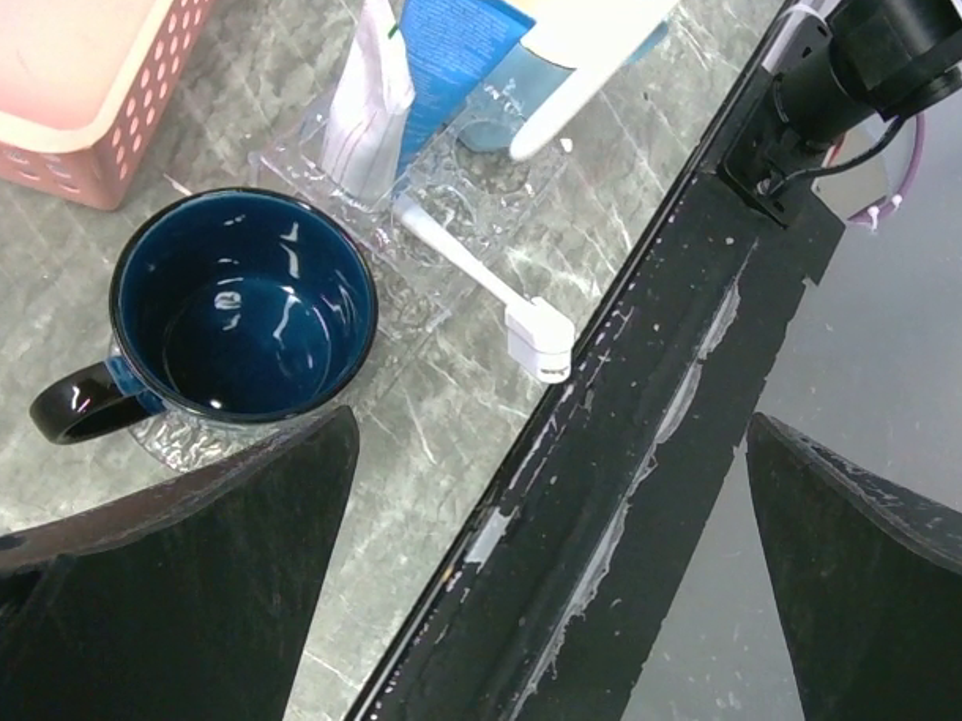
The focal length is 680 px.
### Does the TCP fall short of the light blue mug at <525, 78> after 4 inches along its heading?
yep

### The light blue mug at <525, 78> left of the gripper?
yep

### From the jaws, how far left or right is the pink basket at <51, 43>? In inches, please. Leave out the unit. Use signs: + is left.
10

### Report the distance the dark blue mug at <242, 286> lies ahead of the fingertips along the gripper's heading. In inches, please. Leave out the unit.
5

### How far does the hand need to go straight ahead to be even with the blue toothpaste tube at <464, 27>? In inches, please. Leave out the unit.
7

### teleop check: sideways distance from claw to the dark blue mug at <242, 286>? In inches, please. Leave out the unit. Positive means left.
6

